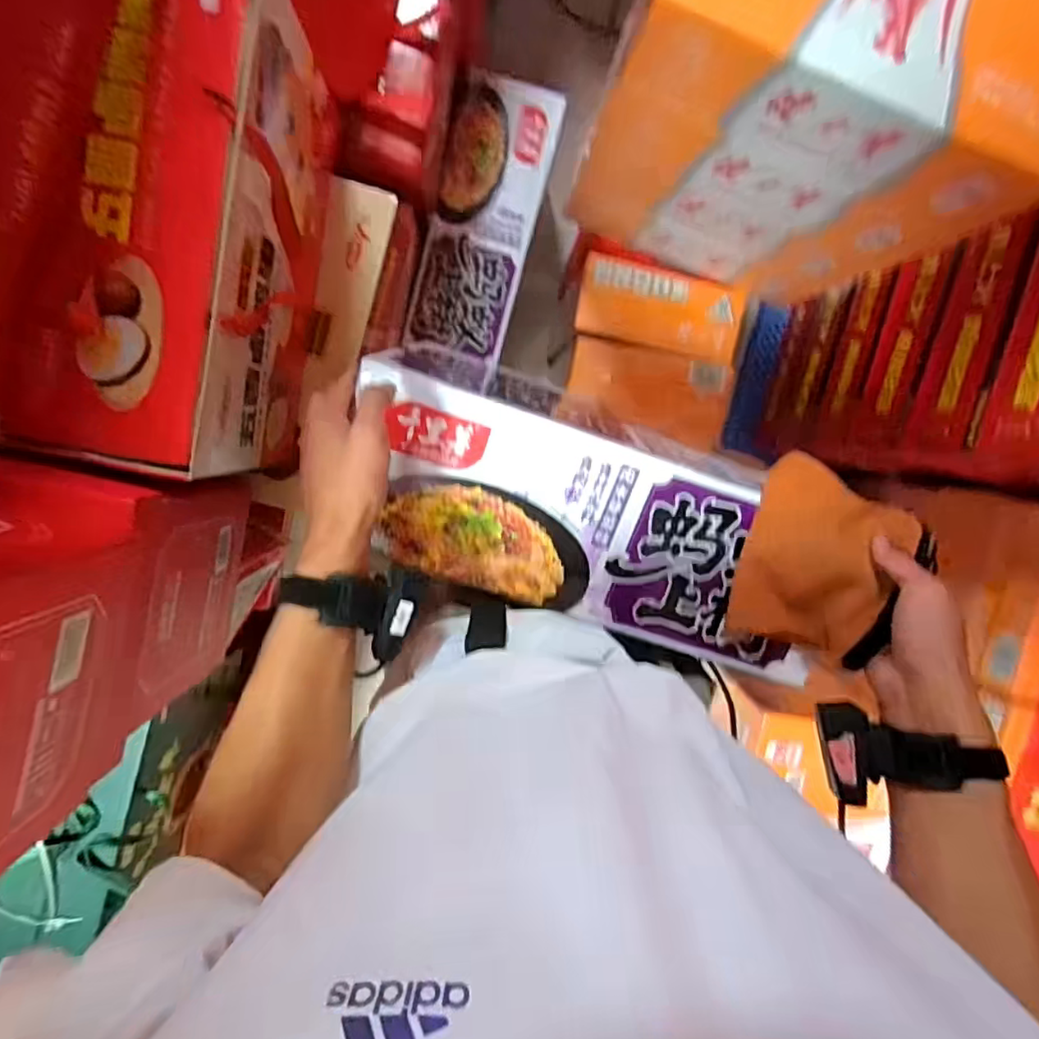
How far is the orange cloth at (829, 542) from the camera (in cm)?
54.7
